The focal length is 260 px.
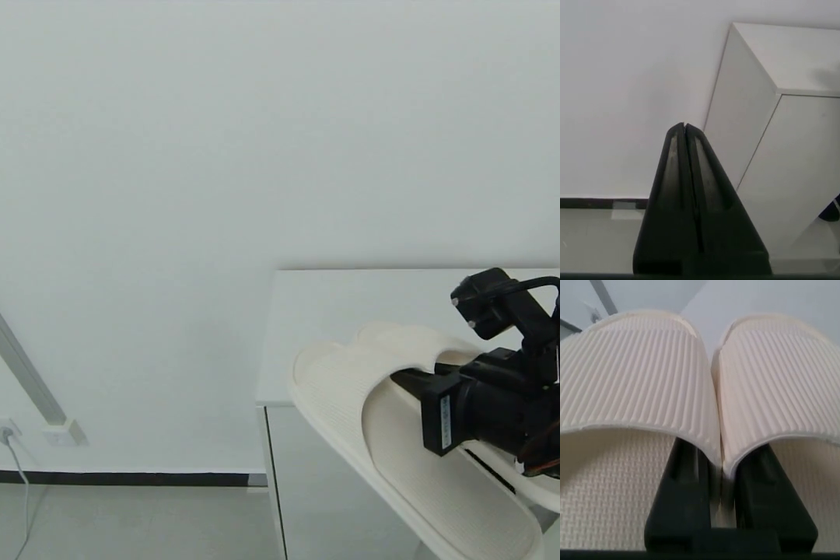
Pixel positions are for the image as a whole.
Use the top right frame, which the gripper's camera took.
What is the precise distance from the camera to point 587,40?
20.67 inches

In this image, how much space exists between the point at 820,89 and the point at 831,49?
178 mm

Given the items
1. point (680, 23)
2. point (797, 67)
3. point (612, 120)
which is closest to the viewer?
point (797, 67)

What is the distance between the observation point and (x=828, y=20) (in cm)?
60.7

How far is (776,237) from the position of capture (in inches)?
28.36

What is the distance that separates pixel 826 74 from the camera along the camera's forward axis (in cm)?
41.4

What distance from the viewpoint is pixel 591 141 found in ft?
2.35

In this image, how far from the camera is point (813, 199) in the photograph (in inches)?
23.34

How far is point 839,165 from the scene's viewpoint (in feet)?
1.67

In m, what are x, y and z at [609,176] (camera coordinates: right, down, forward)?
(-0.312, 0.125, 0.836)

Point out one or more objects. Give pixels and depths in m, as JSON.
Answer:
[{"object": "cabinet", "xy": [789, 61], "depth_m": 0.430}]

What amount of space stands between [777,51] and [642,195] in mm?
695

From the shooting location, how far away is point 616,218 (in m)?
0.93

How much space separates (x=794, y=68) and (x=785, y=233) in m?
0.47

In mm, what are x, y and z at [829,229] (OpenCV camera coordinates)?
(451, 316, 958)

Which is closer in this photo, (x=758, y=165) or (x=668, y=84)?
(x=758, y=165)

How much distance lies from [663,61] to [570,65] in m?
0.22

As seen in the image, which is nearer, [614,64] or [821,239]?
[614,64]
